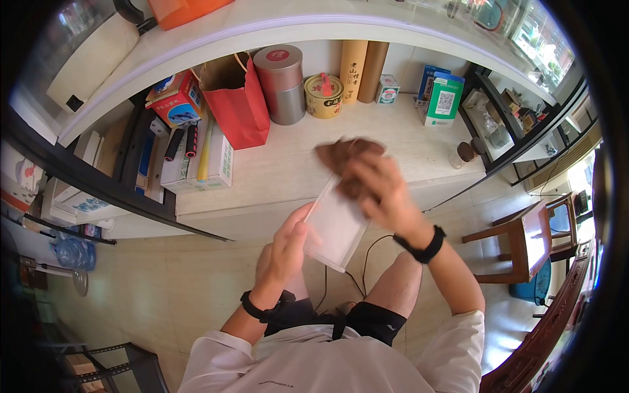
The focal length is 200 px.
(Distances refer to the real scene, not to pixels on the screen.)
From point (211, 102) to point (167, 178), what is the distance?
210mm

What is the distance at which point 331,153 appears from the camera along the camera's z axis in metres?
0.305

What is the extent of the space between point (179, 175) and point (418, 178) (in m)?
0.563

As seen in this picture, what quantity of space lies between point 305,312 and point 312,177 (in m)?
0.379

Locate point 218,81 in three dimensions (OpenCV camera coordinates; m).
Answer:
(-0.196, -0.267, 0.392)

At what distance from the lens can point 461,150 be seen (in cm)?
38.9

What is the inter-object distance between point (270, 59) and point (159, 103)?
0.268 m

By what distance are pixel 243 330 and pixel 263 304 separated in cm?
7.5

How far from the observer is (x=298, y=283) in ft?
1.904

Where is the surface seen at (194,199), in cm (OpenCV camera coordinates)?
(-26.5, 1.2, 45.1)

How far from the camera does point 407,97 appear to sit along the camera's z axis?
51.2 centimetres

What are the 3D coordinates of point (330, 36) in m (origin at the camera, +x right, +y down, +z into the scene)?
(0.022, -0.121, 0.118)

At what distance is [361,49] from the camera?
0.347 metres

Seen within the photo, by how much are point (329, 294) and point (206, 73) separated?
87.7 cm

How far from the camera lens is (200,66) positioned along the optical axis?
31.2 cm

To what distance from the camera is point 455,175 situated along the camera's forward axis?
0.445 metres

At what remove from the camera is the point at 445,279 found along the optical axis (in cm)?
24.6

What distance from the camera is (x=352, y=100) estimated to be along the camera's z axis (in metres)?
0.512
